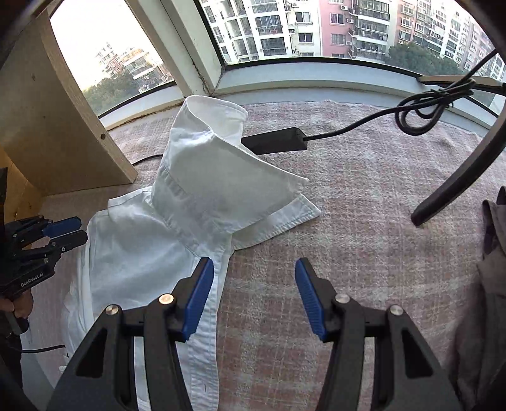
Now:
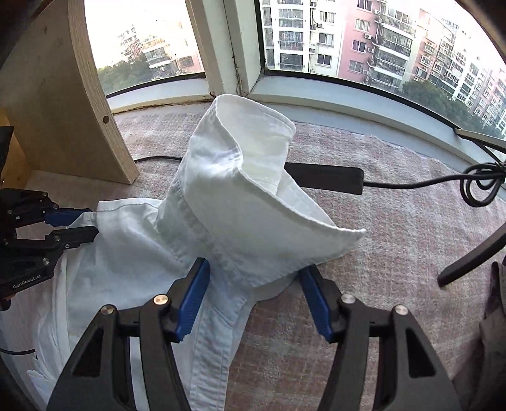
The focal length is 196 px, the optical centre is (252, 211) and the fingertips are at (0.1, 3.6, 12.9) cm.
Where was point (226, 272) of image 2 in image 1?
[207, 227]
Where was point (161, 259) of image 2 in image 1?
[159, 229]
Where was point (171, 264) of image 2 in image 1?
[165, 231]
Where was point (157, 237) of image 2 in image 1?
[153, 212]
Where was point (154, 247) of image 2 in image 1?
[153, 221]
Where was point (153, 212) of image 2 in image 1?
[148, 195]
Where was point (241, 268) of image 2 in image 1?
[219, 220]
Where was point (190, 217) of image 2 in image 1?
[175, 188]
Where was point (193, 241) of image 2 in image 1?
[178, 207]
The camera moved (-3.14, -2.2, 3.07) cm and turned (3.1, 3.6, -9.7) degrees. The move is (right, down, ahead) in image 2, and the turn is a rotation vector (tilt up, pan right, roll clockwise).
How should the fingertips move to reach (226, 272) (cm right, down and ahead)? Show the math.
Same point in image 1: (207, 227)
Lens distortion: small
Corrected for the turn = (207, 227) rotated by (-3.1, -3.6, 9.7) degrees = (191, 229)
Parallax in y = 229 - 272 = -43 px
Pixels from centre = 229 - 211 = 18 px
Depth = (focal length * move down - pixels from centre * move ahead) / parallax = (196 * (-2.2) - 18 * 3.07) / (-43) = (-431.2 - 55.26) / (-43) = -486.46 / (-43) = 11.3 cm
Right of the camera = (x - centre x) * depth / focal length = (226 - 252) * 11.3 / 196 = -1.5 cm
Down from the camera = (y - centre y) * depth / focal length = (272 - 211) * 11.3 / 196 = 3.5 cm
Offset = (right, down, depth) - fingertips = (-1.5, 3.5, 11.3) - (0.1, 3.6, 12.9) = (-1.6, -0.1, -1.6) cm
Would closing now pinch that exact spot? yes
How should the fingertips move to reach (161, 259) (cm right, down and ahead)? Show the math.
Same point in image 1: (159, 229)
Lens distortion: too large to triangulate
Depth ~ 12.4 cm
Right of the camera ~ -6.4 cm
Down from the camera ~ 3.3 cm
Offset = (right, down, depth) - fingertips = (-6.4, 3.3, 12.4) - (0.1, 3.6, 12.9) = (-6.5, -0.3, -0.5) cm
Would closing now pinch that exact spot? no
